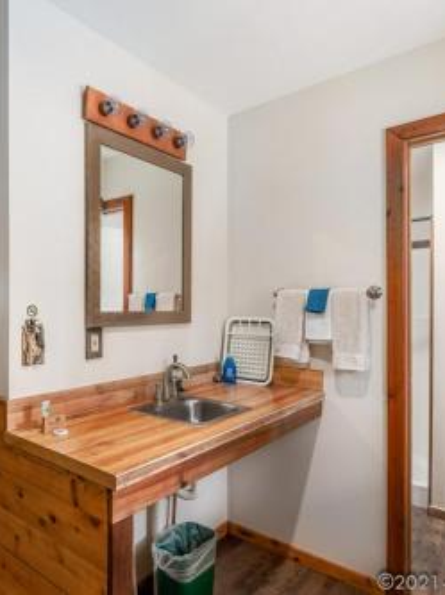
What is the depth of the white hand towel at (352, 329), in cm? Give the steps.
Endpoints: (350, 288), (349, 371)
True size: about 38.9 cm
Size in pixels = sqrt((350 - 349)^2 + (371 - 288)^2) = 83 px
Focal length: about 420 px
Depth = focal length * true size / size in pixels = 420 * 38.9 / 83 = 196.8 cm
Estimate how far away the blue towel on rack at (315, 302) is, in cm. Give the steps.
Endpoints: (316, 288), (316, 314)
True size: about 12.6 cm
Size in pixels = 314 - 288 = 26 px
Depth = focal length * true size / size in pixels = 420 * 12.6 / 26 = 203.5 cm
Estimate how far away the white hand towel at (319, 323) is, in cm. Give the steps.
Endpoints: (328, 308), (328, 342)
True size: about 16.3 cm
Size in pixels = 342 - 308 = 34 px
Depth = focal length * true size / size in pixels = 420 * 16.3 / 34 = 201.4 cm
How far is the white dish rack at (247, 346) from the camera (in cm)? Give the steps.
Endpoints: (247, 316), (247, 383)
True size: about 36.7 cm
Size in pixels = 383 - 316 = 67 px
Depth = focal length * true size / size in pixels = 420 * 36.7 / 67 = 230.1 cm
